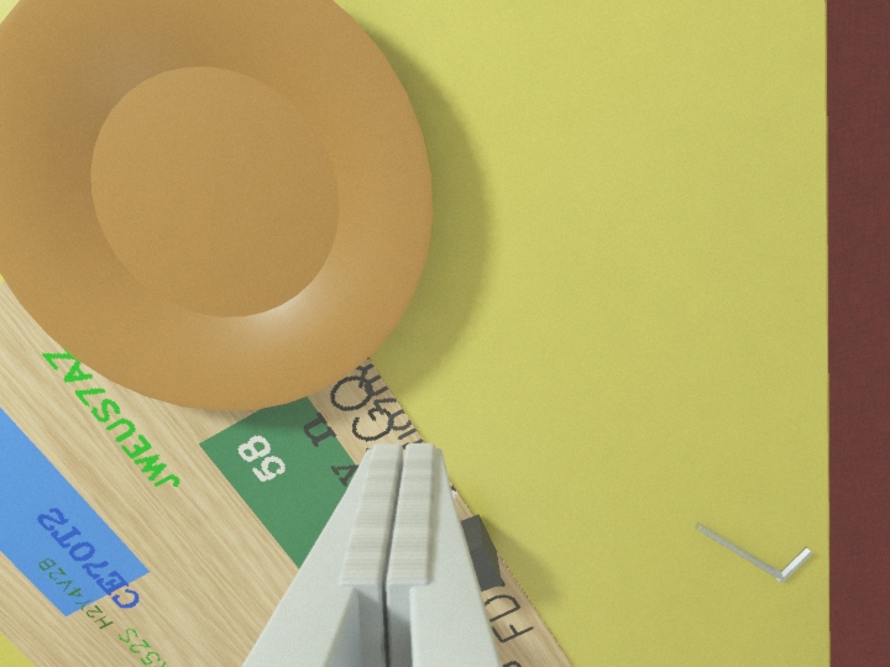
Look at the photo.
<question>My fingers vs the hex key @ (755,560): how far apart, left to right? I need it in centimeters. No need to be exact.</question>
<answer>Right by 17cm.</answer>
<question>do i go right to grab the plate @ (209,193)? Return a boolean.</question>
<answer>False</answer>
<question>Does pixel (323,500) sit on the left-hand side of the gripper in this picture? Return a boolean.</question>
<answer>True</answer>
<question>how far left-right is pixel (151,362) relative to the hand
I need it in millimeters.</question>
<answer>Left by 114mm.</answer>
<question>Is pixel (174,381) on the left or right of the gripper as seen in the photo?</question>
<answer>Left.</answer>
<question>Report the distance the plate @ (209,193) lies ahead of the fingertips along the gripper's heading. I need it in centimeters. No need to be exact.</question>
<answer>Roughly 12cm.</answer>
